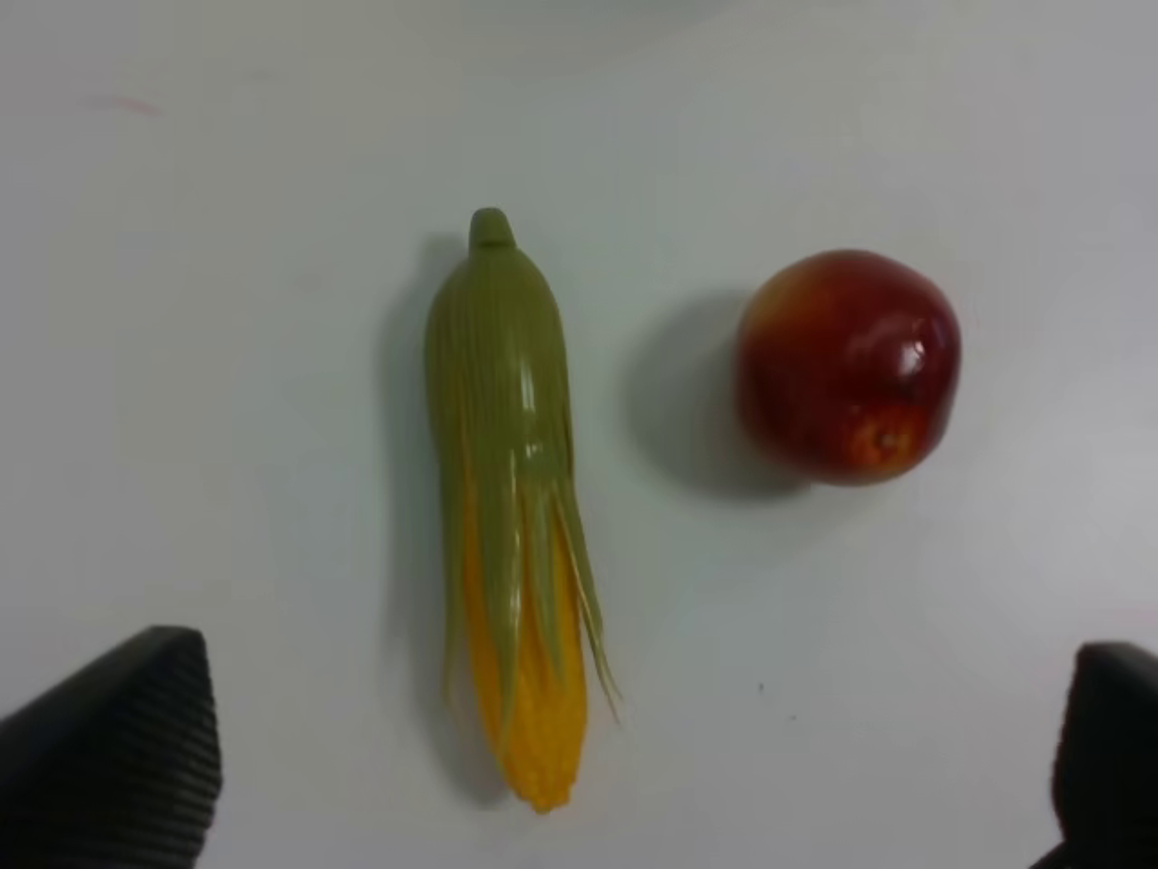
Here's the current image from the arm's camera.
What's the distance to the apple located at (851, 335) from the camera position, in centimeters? 33 cm
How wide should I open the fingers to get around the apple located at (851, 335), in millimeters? 69 mm
